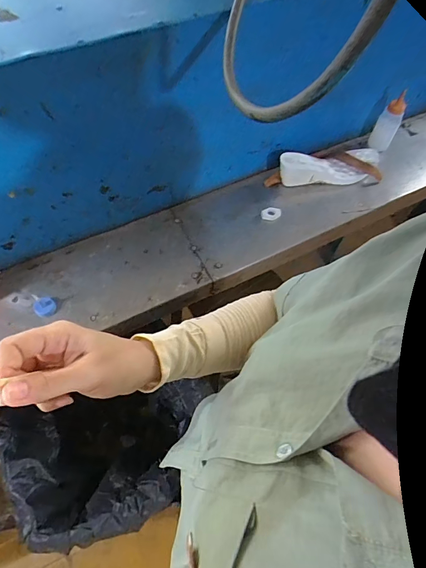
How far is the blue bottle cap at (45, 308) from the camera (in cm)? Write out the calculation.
Opposite edges: (33, 307), (57, 307)
Physical size ≈ 4.4 cm
Size in pixels = 57 − 33 = 24 px
Focal length ≈ 360 px
Depth = focal length × physical size ÷ size in pixels = 360 × 4.4 ÷ 24 = 66.0 cm
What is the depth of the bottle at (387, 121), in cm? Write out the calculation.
Opposite edges: (405, 89), (375, 150)
Physical size ≈ 15.8 cm
Size in pixels = √((405 − 375)² + (150 − 89)²) = 68 px
Depth = focal length × physical size ÷ size in pixels = 360 × 15.8 ÷ 68 = 83.6 cm
